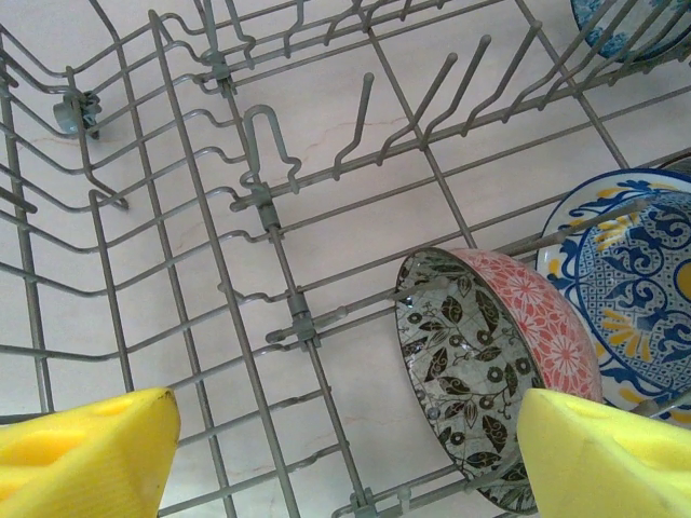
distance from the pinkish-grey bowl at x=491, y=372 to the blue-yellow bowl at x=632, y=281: 0.09m
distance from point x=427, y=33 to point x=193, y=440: 0.32m
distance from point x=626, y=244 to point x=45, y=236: 0.32m
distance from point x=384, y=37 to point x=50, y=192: 0.28m
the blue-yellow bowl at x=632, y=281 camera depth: 0.23m
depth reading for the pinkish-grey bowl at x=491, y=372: 0.23m
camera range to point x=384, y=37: 0.32m
